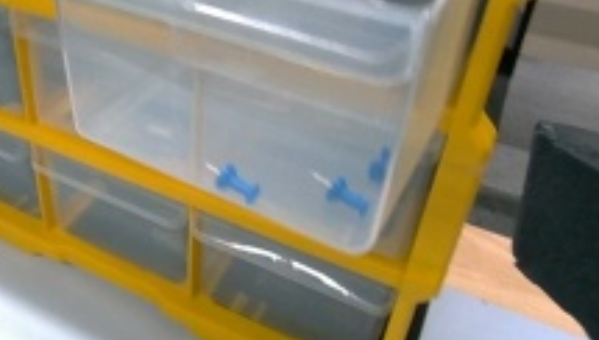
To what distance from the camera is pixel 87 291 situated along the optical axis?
0.42 meters

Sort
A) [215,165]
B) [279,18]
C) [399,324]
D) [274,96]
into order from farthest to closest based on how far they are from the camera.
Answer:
[399,324] > [215,165] > [274,96] > [279,18]

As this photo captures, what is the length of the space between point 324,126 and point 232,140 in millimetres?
31

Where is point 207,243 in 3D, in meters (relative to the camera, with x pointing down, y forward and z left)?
(0.042, 0.348, 0.053)

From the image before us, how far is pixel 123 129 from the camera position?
201 mm

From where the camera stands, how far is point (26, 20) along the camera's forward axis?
0.31 meters

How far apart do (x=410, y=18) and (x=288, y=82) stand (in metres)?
0.04

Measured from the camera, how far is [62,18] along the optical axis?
18.0 centimetres

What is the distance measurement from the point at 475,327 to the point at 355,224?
0.971 ft

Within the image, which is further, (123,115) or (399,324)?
(399,324)

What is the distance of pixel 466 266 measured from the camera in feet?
1.69

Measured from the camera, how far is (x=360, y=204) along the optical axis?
7.00 inches

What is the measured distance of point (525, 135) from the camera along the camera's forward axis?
1763mm

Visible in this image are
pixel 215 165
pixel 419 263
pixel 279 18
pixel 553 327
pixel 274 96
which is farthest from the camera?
pixel 553 327

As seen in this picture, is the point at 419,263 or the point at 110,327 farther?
the point at 110,327

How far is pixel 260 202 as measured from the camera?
0.633 feet

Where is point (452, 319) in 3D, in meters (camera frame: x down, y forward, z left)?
(0.100, 0.450, -0.101)

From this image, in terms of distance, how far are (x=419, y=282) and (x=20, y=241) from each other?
0.952 feet

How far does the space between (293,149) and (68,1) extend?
0.08 m

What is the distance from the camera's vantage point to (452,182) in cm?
26.9

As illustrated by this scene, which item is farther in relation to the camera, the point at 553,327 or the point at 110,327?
the point at 553,327

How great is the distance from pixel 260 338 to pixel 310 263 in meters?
0.08

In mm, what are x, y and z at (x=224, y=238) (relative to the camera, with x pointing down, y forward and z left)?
(38, 345, 43)
